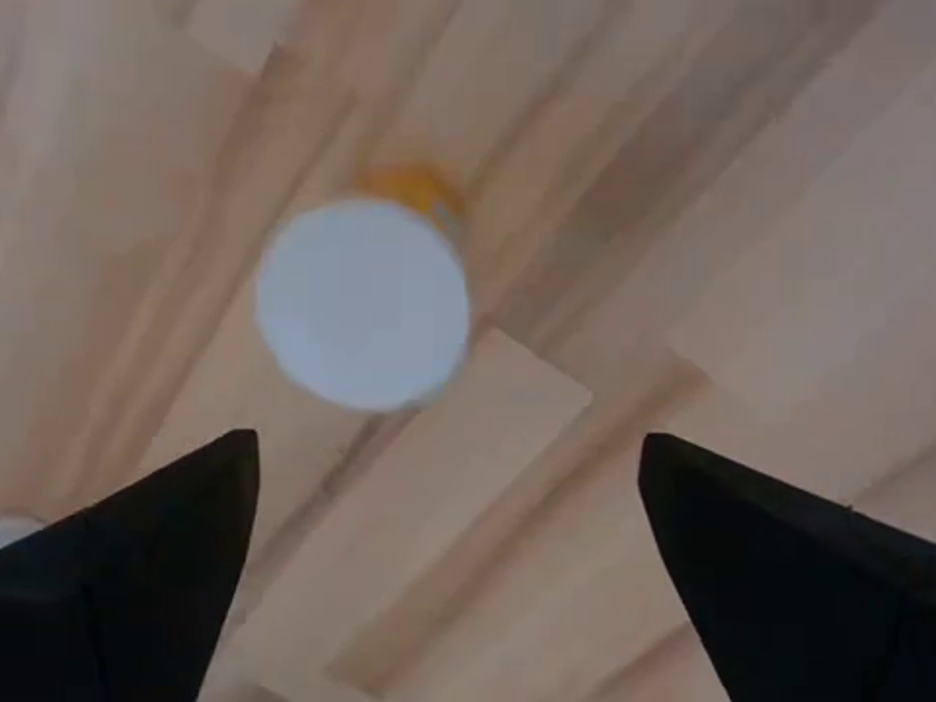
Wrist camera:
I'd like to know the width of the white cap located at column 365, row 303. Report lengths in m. Around 0.041 m, I'd say.
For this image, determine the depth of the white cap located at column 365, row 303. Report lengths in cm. Maybe 12.4 cm.
